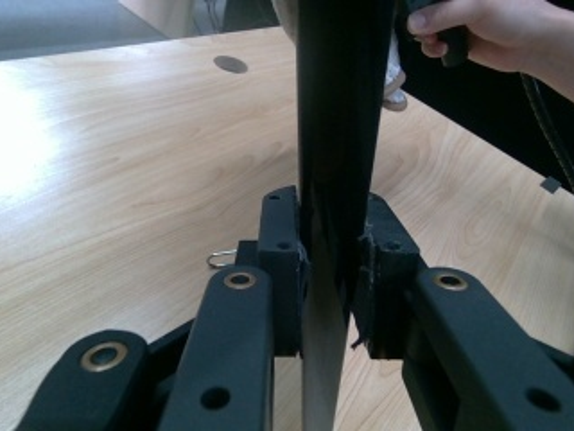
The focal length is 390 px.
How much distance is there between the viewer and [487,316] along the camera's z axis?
64mm

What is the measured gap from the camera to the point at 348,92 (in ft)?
0.23

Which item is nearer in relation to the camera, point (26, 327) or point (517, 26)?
point (26, 327)

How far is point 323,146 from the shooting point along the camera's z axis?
75 millimetres

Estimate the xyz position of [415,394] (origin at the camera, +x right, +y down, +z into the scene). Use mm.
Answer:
(25, 35, 76)

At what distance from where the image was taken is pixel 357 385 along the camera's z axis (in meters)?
0.26

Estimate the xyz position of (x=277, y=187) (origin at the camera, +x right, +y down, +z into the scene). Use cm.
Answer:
(-1.0, -2.8, 38.6)

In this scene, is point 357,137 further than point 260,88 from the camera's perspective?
No

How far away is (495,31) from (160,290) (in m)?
0.35

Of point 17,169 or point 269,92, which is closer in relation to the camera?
point 17,169

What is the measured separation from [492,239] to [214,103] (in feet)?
1.16

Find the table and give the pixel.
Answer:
(0, 142)

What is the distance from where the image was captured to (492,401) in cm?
4.9

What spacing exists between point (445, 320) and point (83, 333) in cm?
23.4

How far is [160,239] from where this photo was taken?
0.987ft

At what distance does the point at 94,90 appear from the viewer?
409 millimetres

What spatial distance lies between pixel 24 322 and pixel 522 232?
0.50m

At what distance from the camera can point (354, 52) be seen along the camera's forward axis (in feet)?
0.21
